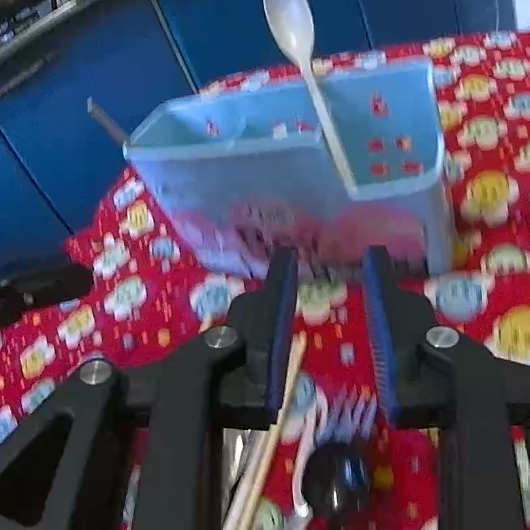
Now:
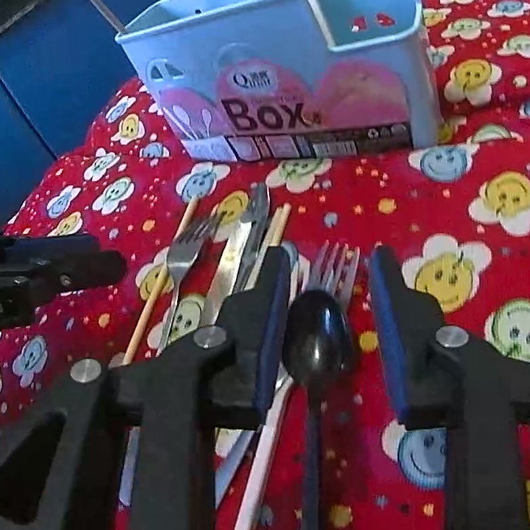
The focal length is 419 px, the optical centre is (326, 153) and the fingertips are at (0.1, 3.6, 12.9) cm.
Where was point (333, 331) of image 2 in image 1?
[351, 478]
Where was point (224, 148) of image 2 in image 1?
[238, 264]
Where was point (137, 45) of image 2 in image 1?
[145, 166]
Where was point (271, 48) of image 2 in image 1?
[288, 190]
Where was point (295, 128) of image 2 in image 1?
[311, 257]
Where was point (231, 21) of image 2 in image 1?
[247, 162]
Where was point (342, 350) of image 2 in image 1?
[359, 492]
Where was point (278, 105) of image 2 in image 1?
[294, 235]
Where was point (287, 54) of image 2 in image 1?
[304, 199]
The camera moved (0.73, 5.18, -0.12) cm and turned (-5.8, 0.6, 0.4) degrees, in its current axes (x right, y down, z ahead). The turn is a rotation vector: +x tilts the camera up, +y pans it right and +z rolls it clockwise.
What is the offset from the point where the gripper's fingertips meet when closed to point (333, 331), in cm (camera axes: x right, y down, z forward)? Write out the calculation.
Match in image 1: (351, 478)
Lens distortion: too large to triangulate
Depth by eye ≈ 14.4 cm
Right of the camera ≈ 0.2 cm
Down from the camera ≈ 6.5 cm
From the fingertips = (right, down, depth) - fingertips = (0.2, 6.5, 14.4) - (0.1, 3.6, 12.9) = (0.1, 2.9, 1.5) cm
Is that point where the fingertips would close? no
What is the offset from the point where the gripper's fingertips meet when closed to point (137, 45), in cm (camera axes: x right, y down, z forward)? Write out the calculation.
Match in image 1: (145, 166)
Lens distortion: too large to triangulate
Depth by eye ≈ 24.0 cm
Right of the camera ≈ -12.0 cm
Down from the camera ≈ -6.8 cm
From the fingertips = (right, down, depth) - fingertips = (-12.0, -6.8, 24.0) - (0.1, 3.6, 12.9) = (-12.1, -10.4, 11.1) cm
Is that point where the fingertips would close? no
